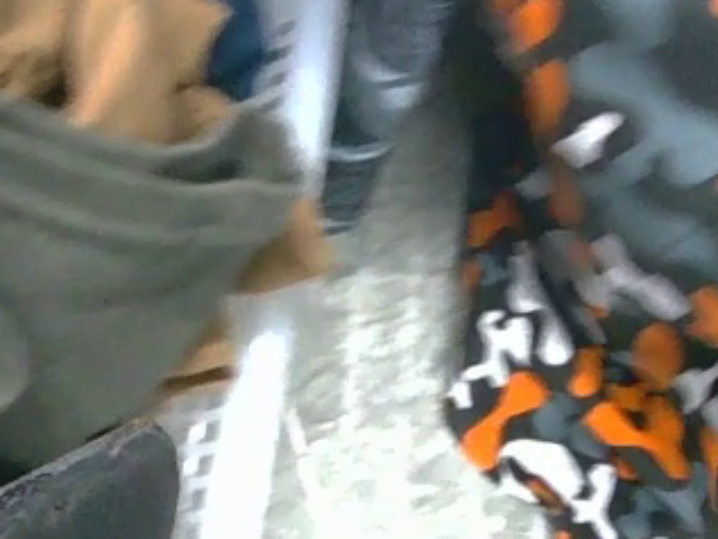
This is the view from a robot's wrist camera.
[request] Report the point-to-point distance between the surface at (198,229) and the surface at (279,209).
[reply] 0.022 m
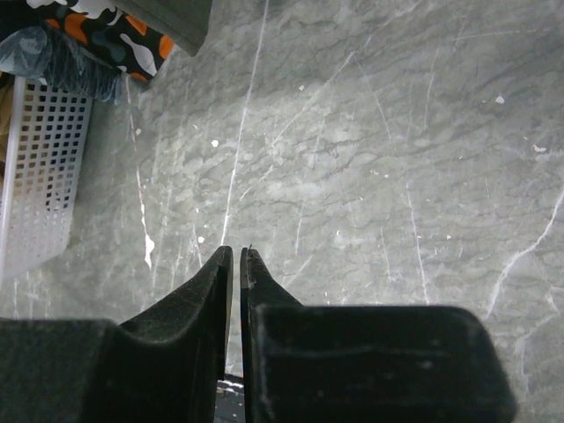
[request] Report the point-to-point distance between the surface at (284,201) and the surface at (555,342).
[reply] 0.197 m
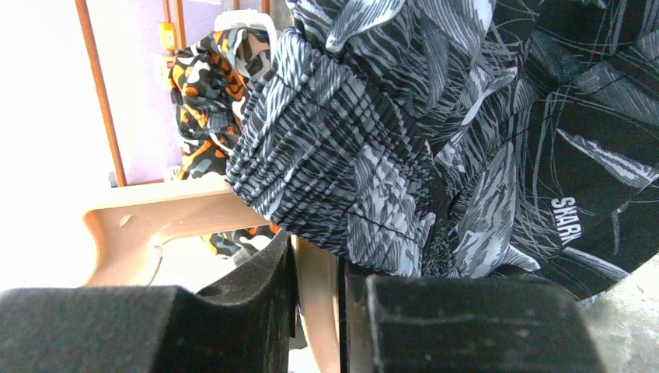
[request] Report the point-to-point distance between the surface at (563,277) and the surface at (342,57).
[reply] 0.143 m
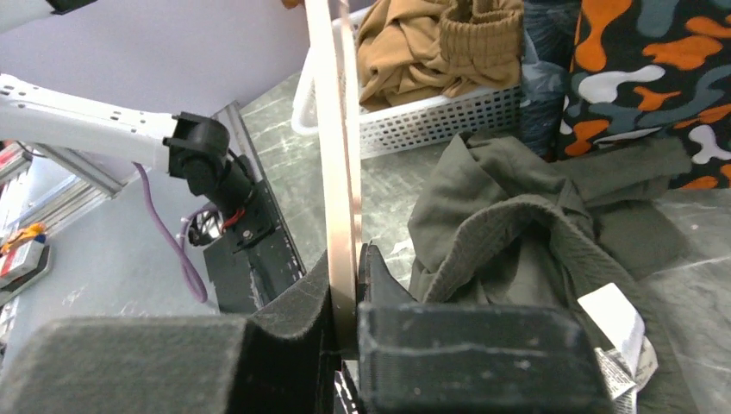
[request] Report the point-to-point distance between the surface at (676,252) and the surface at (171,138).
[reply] 0.548 m
